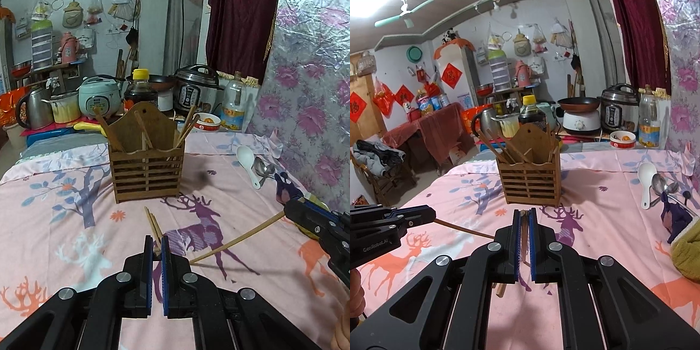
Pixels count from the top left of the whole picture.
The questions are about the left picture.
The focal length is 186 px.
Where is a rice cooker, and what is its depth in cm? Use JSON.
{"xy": [98, 98], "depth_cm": 74.9}
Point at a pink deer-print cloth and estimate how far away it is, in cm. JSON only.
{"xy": [35, 230], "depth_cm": 31.2}
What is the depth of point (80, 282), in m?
0.244
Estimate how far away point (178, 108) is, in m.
0.897
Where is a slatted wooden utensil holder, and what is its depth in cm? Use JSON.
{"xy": [147, 170], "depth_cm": 36.2}
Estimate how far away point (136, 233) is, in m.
0.330
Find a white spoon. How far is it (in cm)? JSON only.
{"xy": [246, 158], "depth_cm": 54.1}
